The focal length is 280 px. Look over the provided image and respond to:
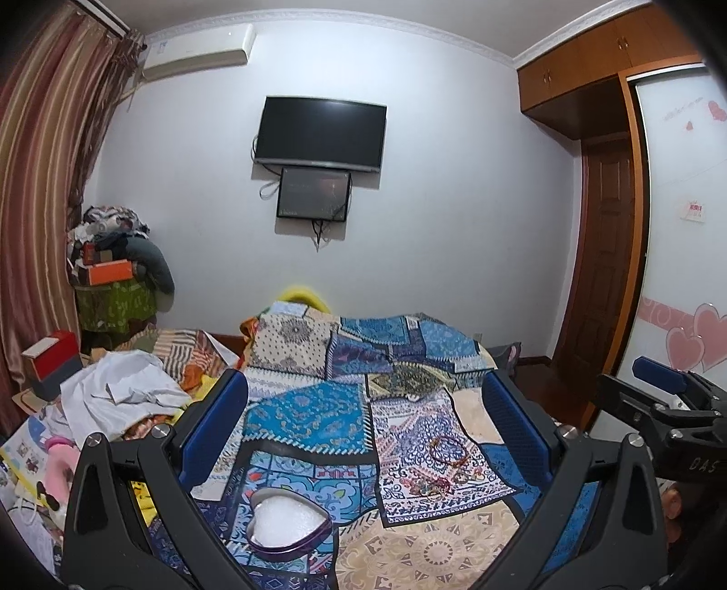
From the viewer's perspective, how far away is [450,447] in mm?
373

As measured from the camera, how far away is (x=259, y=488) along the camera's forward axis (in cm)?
29.6

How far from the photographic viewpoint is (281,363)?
739 millimetres

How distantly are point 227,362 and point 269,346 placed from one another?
0.396 m

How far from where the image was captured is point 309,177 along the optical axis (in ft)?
4.775

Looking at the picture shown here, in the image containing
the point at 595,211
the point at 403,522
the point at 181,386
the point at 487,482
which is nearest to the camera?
the point at 403,522

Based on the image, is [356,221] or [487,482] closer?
[487,482]

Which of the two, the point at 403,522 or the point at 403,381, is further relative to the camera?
the point at 403,381

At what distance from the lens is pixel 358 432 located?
449 mm

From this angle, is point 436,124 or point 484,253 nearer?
point 436,124

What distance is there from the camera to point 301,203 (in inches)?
58.34

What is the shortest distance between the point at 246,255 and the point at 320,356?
1.053m

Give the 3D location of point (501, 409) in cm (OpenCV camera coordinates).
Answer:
(5.4, 4.5, 9.3)

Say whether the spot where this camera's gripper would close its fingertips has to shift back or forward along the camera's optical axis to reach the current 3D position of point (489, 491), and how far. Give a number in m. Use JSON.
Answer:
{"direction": "forward", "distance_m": 0.134}

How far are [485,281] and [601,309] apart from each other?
0.959 metres

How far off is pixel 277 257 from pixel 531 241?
181.1cm

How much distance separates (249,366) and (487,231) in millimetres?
1685

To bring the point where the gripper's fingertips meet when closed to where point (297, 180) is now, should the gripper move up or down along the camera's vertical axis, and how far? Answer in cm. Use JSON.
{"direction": "up", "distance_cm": 66.5}

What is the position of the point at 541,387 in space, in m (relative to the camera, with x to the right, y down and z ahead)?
(1.389, 0.743, 1.783)

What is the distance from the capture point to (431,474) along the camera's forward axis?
0.318m

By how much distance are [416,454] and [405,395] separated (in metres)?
0.220

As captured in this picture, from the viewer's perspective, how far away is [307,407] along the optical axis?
49.6 cm

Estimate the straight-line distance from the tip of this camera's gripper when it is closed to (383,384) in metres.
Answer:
0.559

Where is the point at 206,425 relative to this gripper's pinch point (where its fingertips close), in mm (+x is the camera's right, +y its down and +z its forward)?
(-53, 10, -56)

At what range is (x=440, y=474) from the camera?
31.7 cm

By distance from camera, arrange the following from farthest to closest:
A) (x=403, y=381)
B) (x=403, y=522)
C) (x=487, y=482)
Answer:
(x=403, y=381) > (x=487, y=482) > (x=403, y=522)

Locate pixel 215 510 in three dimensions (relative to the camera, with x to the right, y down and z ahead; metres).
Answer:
(-0.200, 0.292, 0.246)
